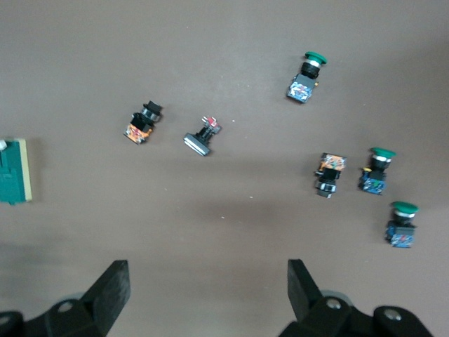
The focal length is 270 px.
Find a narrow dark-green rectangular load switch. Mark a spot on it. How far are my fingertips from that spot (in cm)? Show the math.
Where the fingertips would meet: at (208, 268), depth ~ 16.4 cm
Narrow dark-green rectangular load switch: at (16, 180), depth ~ 50.6 cm
Ahead = object depth - fingertip depth = 50.6 - 16.4 = 34.2 cm
Right of the fingertips ~ -38.4 cm
Down from the fingertips ~ -3.9 cm
Total distance = sqrt(ahead**2 + right**2 + down**2) = sqrt(34.2**2 + (-38.4)**2 + (-3.9)**2) = 51.6 cm
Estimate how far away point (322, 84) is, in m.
0.466
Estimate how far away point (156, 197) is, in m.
0.524
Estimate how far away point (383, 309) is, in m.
0.098
